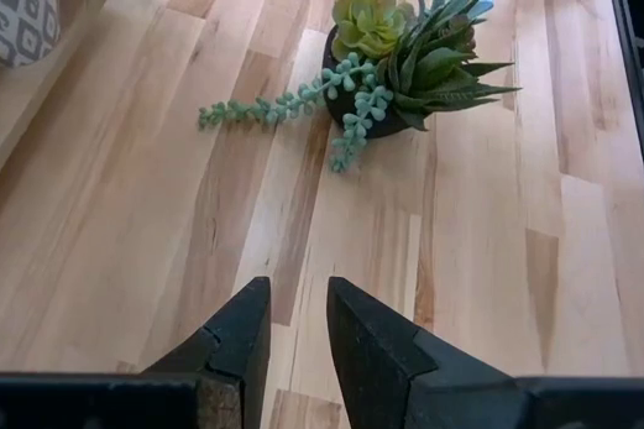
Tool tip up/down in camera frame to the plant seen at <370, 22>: up
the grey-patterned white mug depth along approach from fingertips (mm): 158
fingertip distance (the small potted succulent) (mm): 212
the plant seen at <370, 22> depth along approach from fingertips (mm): 225
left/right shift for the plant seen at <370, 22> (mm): right by 64
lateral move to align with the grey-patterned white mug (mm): left by 161
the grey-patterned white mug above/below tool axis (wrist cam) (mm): up by 84
